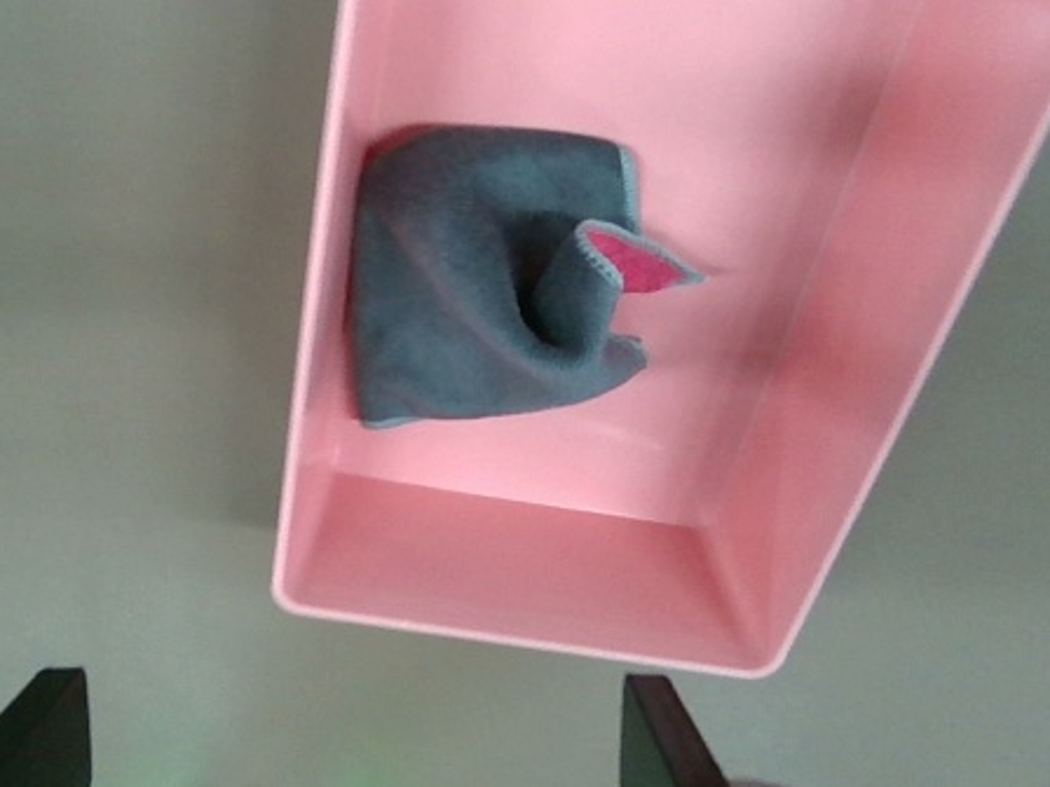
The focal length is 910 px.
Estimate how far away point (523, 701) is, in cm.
58.0
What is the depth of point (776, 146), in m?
0.410
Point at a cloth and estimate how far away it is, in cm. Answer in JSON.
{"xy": [491, 277], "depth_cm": 39.0}
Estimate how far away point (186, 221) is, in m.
0.435
